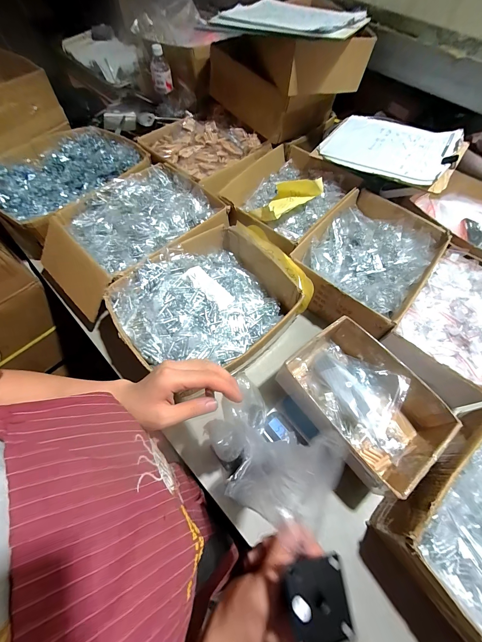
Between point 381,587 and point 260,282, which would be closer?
point 381,587

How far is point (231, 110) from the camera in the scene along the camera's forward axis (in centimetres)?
76.8

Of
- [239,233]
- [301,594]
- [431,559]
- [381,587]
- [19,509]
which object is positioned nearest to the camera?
[19,509]

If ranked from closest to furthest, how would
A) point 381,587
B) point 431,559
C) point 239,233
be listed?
point 431,559
point 381,587
point 239,233

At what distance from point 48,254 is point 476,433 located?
0.903 metres

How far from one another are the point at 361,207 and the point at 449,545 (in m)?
0.683

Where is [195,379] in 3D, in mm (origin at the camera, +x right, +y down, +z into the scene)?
(-51, 66, 307)

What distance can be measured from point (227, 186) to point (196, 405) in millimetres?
557

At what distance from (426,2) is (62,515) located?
3.463 feet

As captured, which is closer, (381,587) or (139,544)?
(139,544)

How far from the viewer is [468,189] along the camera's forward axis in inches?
27.94

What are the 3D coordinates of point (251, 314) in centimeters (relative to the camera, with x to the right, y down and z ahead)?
(2.1, -1.2, 55.5)

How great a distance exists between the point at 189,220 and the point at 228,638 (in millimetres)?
668

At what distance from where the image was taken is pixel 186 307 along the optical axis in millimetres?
506

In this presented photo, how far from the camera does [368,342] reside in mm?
505

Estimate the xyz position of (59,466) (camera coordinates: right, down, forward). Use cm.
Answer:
(-14.3, 11.5, 21.2)

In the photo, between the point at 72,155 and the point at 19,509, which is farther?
the point at 72,155

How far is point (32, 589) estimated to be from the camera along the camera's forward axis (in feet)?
0.547

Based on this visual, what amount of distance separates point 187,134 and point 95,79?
68.6 centimetres

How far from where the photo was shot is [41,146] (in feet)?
2.337

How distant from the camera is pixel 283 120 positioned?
0.701 metres

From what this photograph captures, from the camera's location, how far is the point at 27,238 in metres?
0.695

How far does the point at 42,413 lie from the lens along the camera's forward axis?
9.14 inches
